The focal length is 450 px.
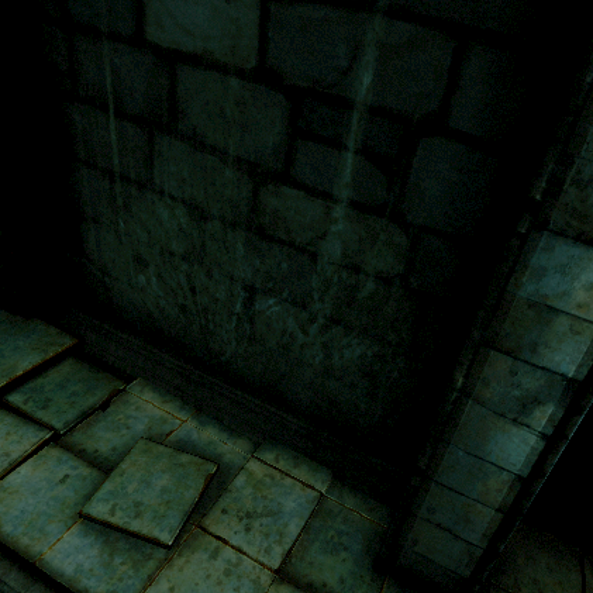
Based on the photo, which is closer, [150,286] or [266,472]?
[266,472]

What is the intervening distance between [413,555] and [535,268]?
2.53 metres

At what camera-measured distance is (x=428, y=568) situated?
346 centimetres

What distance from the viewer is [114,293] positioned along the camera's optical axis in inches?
216

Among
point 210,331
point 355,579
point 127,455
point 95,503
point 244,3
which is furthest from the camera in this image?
point 210,331

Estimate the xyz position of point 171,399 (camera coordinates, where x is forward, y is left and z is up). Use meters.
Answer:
(5.06, 1.29, -1.08)

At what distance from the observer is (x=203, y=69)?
142 inches

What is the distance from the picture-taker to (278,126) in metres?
3.49

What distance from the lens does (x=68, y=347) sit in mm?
5484

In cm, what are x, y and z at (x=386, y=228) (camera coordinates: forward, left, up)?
(340, -71, 53)

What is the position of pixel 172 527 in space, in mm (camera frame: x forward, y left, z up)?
(3826, 957, -1843)

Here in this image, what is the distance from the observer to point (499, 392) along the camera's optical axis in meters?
2.62

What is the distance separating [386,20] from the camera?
2.77 metres

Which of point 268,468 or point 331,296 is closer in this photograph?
point 331,296

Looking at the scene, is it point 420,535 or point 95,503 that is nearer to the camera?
point 420,535

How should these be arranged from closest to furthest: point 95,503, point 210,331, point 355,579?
point 355,579 < point 95,503 < point 210,331

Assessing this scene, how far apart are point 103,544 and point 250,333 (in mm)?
2065

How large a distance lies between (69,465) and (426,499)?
311 cm

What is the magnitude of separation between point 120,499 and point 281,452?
1.43 m

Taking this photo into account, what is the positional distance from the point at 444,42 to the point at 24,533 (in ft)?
15.2

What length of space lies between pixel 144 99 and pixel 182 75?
0.49 meters

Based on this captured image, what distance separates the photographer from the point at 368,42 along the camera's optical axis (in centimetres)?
288

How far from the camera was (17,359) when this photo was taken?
206 inches
